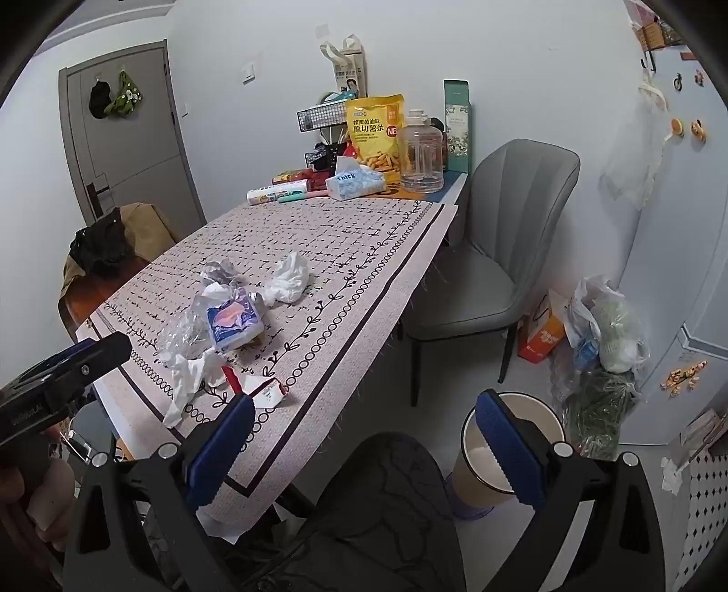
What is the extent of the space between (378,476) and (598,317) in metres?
0.883

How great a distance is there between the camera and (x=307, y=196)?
74.0 centimetres

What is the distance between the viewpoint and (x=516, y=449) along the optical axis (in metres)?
0.074

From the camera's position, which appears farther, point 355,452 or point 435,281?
point 435,281

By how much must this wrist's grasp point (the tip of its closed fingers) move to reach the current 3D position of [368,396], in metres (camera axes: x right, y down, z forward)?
(0.018, 0.300, 0.961)

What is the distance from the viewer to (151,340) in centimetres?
33.5

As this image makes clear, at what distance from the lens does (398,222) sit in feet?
1.741

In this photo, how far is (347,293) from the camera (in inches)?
14.33

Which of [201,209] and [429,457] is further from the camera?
[201,209]

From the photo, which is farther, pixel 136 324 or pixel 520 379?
pixel 520 379

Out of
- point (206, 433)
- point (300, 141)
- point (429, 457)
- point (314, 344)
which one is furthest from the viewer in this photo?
point (300, 141)

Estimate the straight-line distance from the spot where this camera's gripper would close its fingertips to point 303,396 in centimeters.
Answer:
14.1

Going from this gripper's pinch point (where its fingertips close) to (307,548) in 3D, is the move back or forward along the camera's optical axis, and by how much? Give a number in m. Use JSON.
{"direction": "forward", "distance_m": 0.070}

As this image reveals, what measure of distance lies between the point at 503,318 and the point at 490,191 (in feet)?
1.530

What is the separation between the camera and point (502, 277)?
855 millimetres

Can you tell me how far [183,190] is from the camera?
162.4 centimetres

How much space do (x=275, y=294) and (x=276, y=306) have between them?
0.020 metres

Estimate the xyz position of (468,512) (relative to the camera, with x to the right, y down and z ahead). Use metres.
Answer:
(0.304, 0.578, 0.617)

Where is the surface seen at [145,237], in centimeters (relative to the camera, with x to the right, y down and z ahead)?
(-76.0, -26.0, 72.6)

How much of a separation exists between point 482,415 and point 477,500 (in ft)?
1.928

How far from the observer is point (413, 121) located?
574 mm

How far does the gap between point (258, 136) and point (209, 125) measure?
478 mm

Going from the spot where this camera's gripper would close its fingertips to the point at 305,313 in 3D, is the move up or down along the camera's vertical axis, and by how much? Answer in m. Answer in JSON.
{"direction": "up", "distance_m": 0.035}

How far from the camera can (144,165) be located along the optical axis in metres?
1.254

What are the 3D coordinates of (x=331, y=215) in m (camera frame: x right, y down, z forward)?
(-0.074, -0.219, 0.605)

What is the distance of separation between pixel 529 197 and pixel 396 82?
2.182 feet

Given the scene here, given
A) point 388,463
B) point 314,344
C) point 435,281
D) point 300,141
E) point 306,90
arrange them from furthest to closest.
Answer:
point 300,141
point 306,90
point 435,281
point 388,463
point 314,344
